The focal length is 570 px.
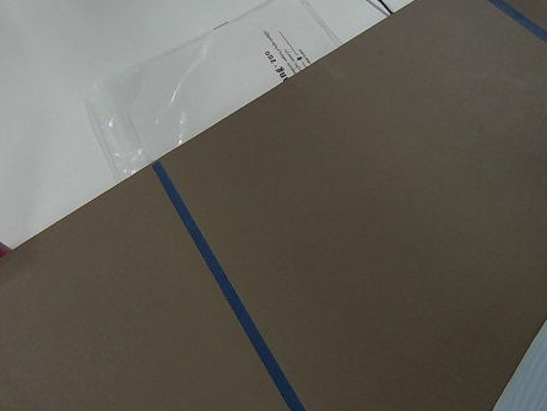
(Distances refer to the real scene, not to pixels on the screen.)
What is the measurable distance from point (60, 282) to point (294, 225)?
23.3 cm

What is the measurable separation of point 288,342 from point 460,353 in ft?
0.450

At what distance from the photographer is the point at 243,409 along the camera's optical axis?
45.4 centimetres

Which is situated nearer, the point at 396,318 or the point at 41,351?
the point at 396,318

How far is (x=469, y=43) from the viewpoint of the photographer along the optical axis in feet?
1.903

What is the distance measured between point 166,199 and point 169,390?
19.0 centimetres

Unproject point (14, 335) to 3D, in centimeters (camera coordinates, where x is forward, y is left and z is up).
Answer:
(54.4, 24.0, -12.1)

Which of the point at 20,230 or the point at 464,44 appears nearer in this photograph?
the point at 464,44

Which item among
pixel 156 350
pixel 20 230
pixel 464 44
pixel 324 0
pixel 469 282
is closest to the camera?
pixel 469 282

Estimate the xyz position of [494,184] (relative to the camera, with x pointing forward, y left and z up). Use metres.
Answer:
(0.493, -0.195, 0.018)

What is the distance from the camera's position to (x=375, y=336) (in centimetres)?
45.5

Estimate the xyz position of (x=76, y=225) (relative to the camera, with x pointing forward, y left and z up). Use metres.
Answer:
(0.591, 0.199, -0.020)

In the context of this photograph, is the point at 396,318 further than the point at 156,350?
No

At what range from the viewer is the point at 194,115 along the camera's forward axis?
76.8 centimetres

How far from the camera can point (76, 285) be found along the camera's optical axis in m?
0.554

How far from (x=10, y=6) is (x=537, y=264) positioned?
0.946 m

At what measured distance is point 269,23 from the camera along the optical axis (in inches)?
32.38

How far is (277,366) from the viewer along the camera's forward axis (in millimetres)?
464

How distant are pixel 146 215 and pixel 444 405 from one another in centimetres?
32.9

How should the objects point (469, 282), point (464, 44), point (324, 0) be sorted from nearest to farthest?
point (469, 282) → point (464, 44) → point (324, 0)

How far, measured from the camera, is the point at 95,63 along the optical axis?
87.4 centimetres

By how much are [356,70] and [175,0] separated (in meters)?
0.424

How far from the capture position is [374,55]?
0.604m
